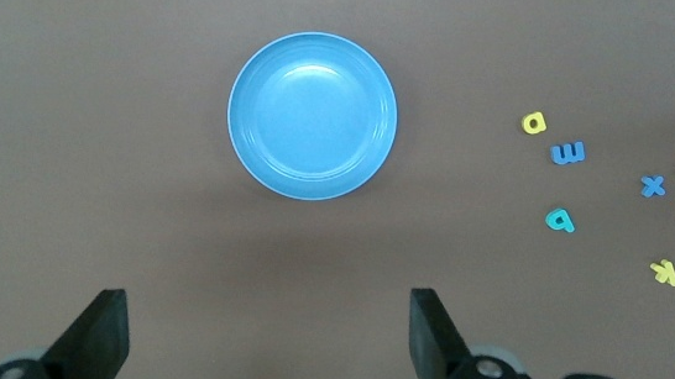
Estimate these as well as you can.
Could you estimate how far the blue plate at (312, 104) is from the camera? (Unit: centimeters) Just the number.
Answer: 57.7
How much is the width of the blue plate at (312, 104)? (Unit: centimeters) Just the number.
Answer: 19.6
